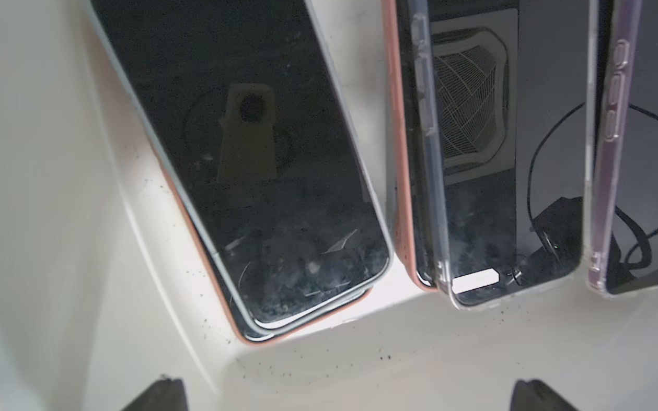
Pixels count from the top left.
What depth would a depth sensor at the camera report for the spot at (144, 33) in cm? 11.7 centimetres.
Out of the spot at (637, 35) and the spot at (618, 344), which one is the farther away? The spot at (618, 344).
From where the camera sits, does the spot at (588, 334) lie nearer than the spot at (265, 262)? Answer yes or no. No.
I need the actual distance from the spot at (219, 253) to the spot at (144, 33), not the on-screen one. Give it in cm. 7.8 centimetres.
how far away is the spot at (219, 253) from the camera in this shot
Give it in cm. 14.1 centimetres.
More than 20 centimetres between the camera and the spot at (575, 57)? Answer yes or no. No.
